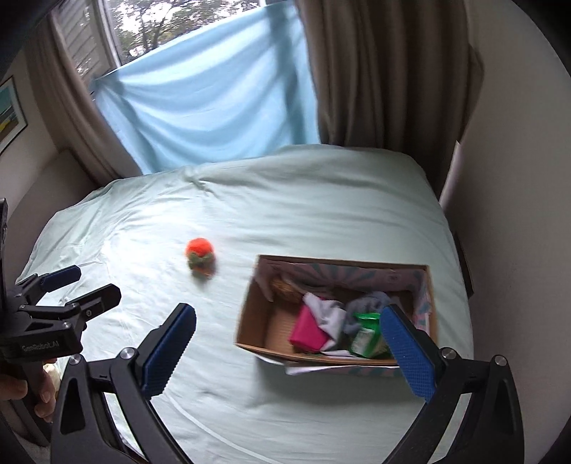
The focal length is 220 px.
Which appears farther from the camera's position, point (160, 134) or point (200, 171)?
point (160, 134)

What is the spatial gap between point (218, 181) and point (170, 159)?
0.663m

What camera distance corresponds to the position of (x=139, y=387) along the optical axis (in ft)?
0.165

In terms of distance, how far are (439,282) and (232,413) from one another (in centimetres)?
50.0

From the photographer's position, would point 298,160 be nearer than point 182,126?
Yes

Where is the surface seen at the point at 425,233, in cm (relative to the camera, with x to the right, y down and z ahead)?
(34.8, -2.7, 46.5)

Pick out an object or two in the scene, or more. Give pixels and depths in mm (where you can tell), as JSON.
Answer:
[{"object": "wall", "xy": [518, 214]}, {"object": "box", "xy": [257, 321], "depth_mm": 382}, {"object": "blue sheet", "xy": [200, 100], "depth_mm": 811}]

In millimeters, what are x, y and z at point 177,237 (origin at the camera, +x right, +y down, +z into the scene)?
(-339, -22, 626)

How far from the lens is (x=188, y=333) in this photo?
0.331 feet

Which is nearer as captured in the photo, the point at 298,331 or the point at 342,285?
the point at 298,331

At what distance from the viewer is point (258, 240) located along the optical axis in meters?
0.555

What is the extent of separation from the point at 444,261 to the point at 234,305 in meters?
0.494

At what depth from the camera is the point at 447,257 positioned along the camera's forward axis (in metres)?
0.414

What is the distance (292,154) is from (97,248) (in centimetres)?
89.6

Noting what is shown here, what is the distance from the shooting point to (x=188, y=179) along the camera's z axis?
30.93 inches

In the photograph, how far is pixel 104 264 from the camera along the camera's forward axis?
0.623 m

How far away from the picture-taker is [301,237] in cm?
53.3

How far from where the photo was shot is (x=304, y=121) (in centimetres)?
87.1
